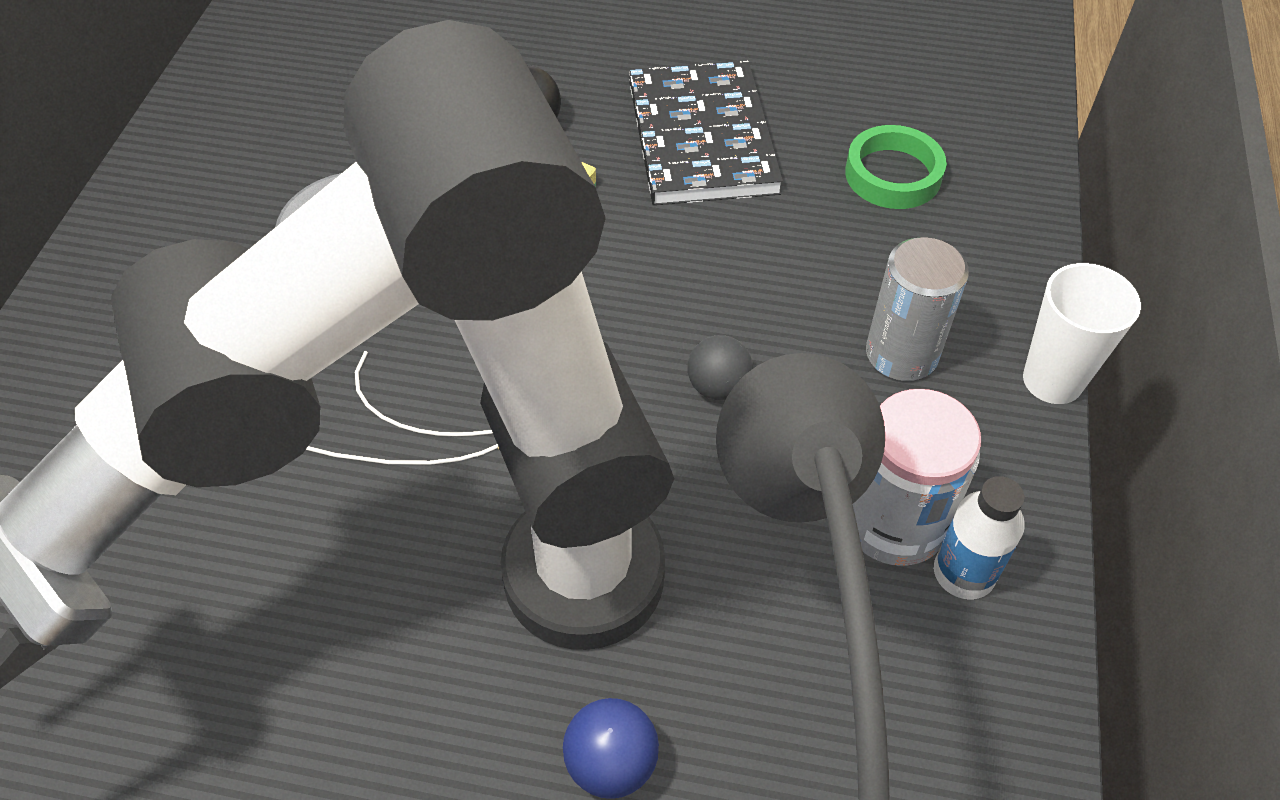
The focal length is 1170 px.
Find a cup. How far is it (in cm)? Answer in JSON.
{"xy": [1071, 344], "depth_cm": 95.6}
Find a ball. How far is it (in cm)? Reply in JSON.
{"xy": [718, 366], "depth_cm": 98.7}
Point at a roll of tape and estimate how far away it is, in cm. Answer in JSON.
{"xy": [891, 190], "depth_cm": 115.3}
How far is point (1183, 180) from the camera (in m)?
1.222
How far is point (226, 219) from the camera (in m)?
1.156
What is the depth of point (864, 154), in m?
1.213
